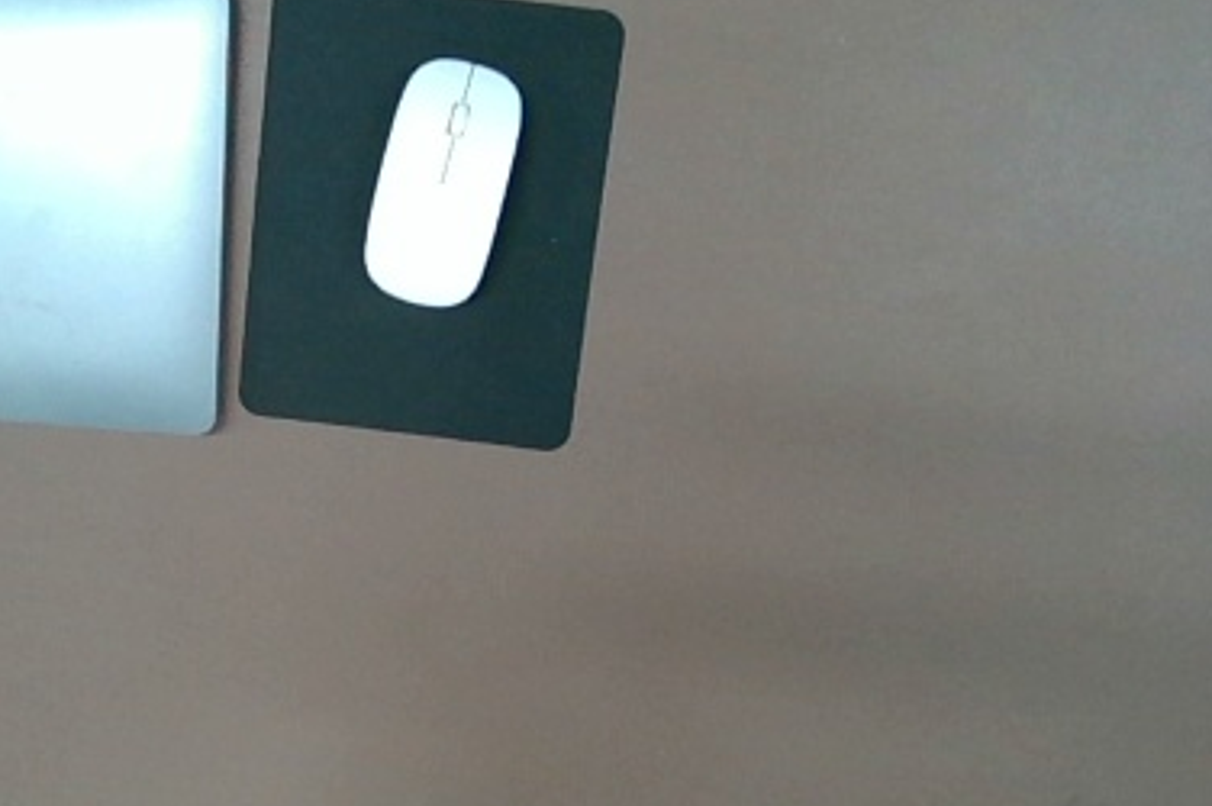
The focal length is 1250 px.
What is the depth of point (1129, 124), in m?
0.580
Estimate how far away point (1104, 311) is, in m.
0.597
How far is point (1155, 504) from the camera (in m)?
0.615
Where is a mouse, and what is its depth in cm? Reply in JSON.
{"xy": [439, 195], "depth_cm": 57.4}
